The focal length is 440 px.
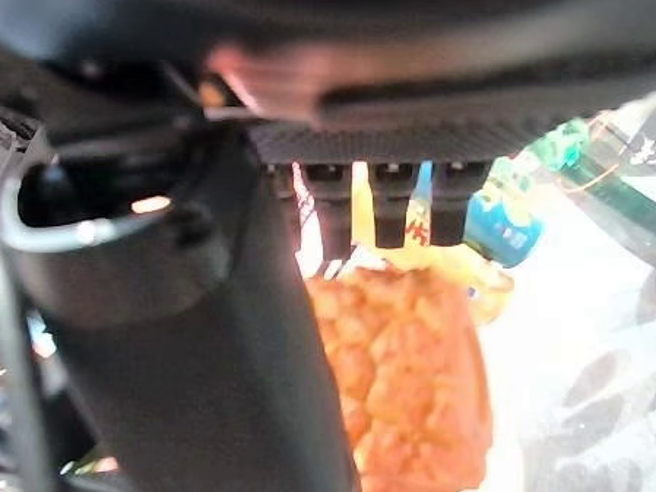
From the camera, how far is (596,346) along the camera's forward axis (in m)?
0.310

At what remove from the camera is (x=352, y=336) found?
0.121m

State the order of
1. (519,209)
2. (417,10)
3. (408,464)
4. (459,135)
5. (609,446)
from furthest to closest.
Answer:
(519,209), (609,446), (408,464), (459,135), (417,10)

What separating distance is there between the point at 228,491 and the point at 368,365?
0.059m

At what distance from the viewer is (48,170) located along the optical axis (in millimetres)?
55

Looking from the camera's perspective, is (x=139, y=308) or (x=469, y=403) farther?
(x=469, y=403)

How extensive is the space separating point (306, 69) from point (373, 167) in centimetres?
7.6

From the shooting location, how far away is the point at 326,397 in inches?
2.78

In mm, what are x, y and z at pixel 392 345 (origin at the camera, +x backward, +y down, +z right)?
(-120, 28, 18)

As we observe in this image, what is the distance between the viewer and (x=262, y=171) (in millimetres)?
59

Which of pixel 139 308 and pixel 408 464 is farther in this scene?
pixel 408 464

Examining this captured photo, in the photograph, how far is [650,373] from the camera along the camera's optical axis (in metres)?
0.261

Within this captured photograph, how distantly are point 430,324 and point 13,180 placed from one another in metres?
0.100

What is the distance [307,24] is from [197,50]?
0.012 metres

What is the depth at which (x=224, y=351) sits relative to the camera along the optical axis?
5.5cm

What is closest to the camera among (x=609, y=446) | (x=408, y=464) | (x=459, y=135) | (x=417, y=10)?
(x=417, y=10)

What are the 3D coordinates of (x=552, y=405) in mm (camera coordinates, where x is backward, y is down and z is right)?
(-303, 115, 163)

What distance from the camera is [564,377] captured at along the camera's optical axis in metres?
0.314

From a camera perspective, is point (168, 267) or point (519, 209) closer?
point (168, 267)

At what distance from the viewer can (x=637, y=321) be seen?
29.3 centimetres

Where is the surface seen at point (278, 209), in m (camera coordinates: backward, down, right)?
(-0.062, -0.005, -0.007)
